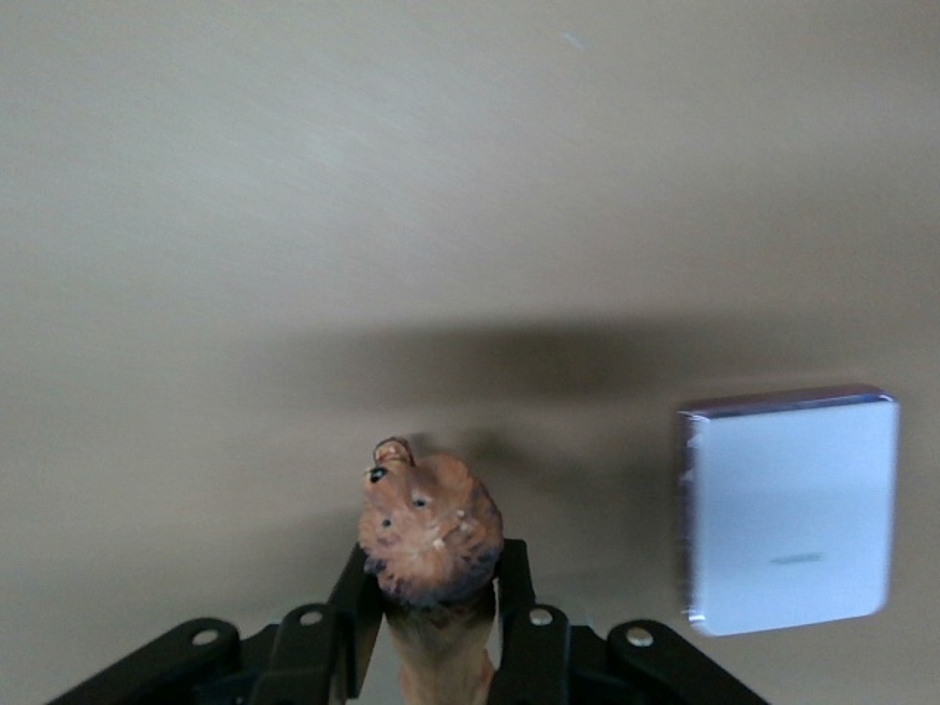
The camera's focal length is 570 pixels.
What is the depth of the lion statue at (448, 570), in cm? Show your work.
True size: about 3.2 cm
Edge pixels: (364, 570), (495, 570)
Size in pixels = 495 - 364 = 131 px
Distance from the camera = focal length * true size / size in pixels = 570 * 3.2 / 131 = 13.9 cm
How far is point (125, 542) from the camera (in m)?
0.210
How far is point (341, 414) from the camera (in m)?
0.204
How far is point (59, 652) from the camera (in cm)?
21.8
